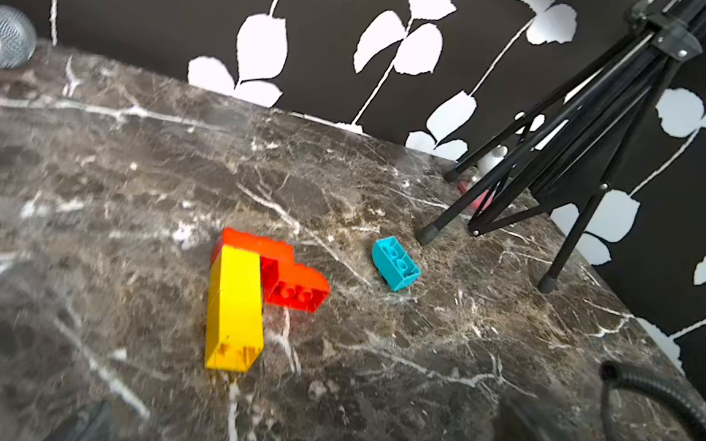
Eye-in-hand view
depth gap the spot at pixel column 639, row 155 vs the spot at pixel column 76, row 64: 41.6 cm
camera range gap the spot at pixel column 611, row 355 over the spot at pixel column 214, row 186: 20.6 cm
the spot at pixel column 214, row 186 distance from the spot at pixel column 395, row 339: 22.2 cm
